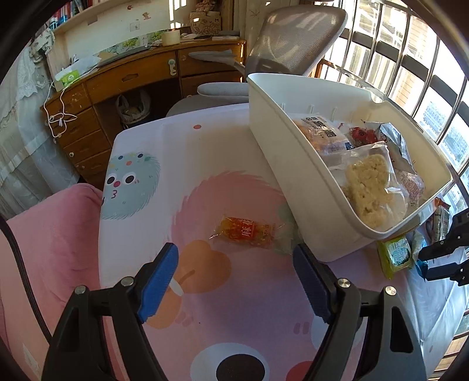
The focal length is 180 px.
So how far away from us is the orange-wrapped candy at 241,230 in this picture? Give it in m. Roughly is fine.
around 0.16 m
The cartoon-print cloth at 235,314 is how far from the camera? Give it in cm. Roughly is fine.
around 13 cm
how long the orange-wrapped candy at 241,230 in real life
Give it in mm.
around 52 mm
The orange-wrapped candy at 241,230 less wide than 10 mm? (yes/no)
no
